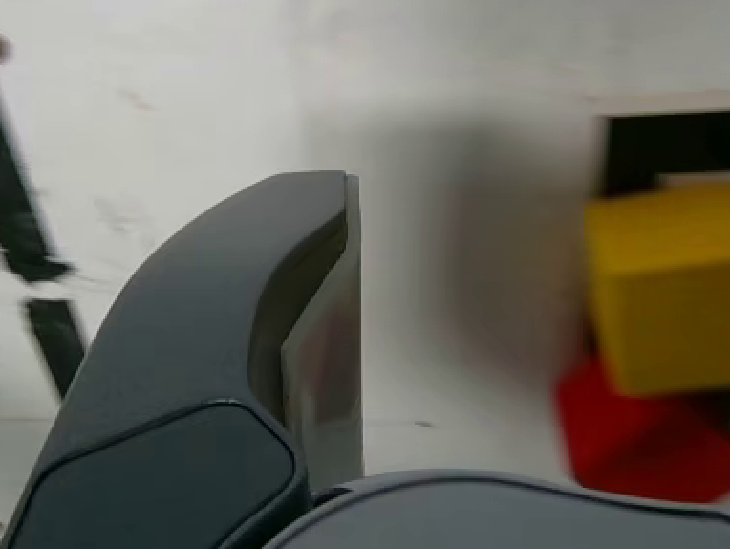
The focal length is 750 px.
Operator: Would you say the point at column 394, row 98 or the point at column 404, row 331 is farther from the camera?
Robot: the point at column 404, row 331
Operator: am i right that the point at column 348, row 33 is further from camera than the point at column 524, row 370
Robot: no
Operator: How far apart, point to point, are the point at column 394, row 98 and the point at column 348, row 33?
Robot: 2 centimetres
Operator: Determine whether the point at column 574, row 236 is positioned at a distance of less than 10 centimetres from the camera.
Robot: no
Operator: Work out how far the point at column 606, row 211 is from the camera's viewpoint.
Robot: 20 centimetres
Operator: What depth would a depth sensor at the camera report for the point at column 532, row 18?
Robot: 19 centimetres
Operator: How far is the point at column 574, row 236 located from the point at column 404, row 331?
Robot: 6 centimetres
